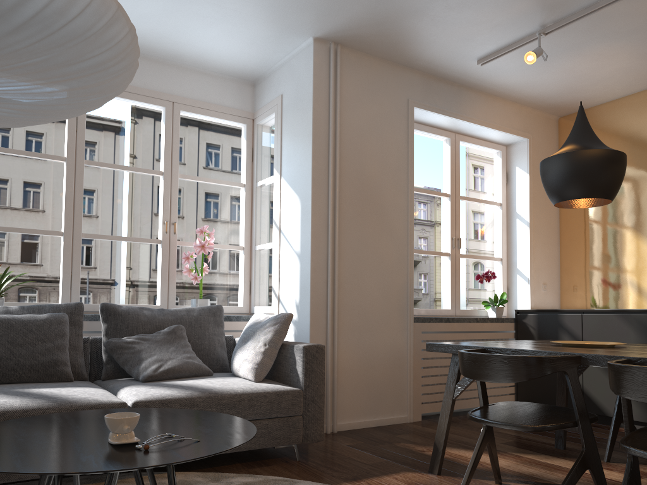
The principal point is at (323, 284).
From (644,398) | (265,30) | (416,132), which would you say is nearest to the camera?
(644,398)

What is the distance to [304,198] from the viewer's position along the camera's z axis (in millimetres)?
3998

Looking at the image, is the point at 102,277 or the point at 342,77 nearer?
the point at 342,77

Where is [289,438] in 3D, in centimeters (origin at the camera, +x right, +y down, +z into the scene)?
(-19, 85, 309)

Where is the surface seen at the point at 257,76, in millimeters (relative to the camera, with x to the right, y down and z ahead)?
(-546, -1724, 4620)

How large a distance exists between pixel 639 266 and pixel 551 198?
2.45 metres

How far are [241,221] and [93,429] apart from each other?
108 feet

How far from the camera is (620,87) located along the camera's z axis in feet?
15.6

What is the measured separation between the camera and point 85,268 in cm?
5326

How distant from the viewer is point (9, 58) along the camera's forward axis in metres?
1.43

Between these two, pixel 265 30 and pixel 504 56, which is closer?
pixel 265 30

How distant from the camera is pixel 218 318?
12.7 feet

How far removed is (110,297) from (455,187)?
174 ft

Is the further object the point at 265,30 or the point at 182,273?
the point at 182,273

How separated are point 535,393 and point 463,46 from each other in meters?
2.89

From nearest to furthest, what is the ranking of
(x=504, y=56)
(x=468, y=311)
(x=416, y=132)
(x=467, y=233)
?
(x=504, y=56)
(x=468, y=311)
(x=416, y=132)
(x=467, y=233)

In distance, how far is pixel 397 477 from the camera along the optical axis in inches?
112

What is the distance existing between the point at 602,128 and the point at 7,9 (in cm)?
512

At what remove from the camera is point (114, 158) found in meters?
54.2

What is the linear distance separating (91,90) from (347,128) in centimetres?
259

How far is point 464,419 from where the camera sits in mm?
4452

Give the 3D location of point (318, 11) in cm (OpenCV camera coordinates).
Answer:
(-3, -177, 363)

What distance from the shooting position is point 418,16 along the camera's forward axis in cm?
367
